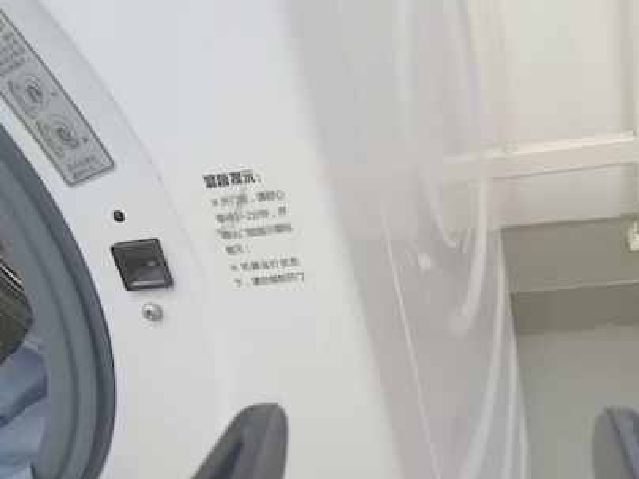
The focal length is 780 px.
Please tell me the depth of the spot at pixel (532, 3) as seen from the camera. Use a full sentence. From the lens, the spot at pixel (532, 3) is about 114.0 cm away.
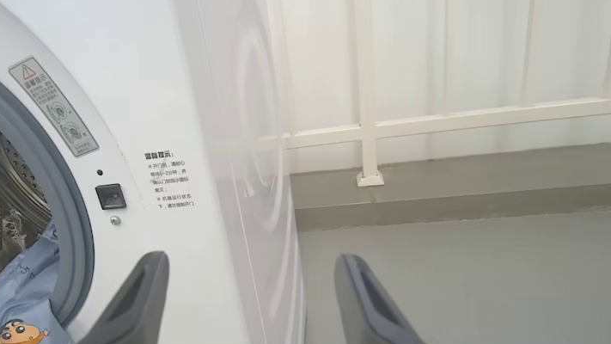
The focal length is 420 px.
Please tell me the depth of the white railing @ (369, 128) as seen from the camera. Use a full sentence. From the lens, the white railing @ (369, 128) is about 124.4 cm away.
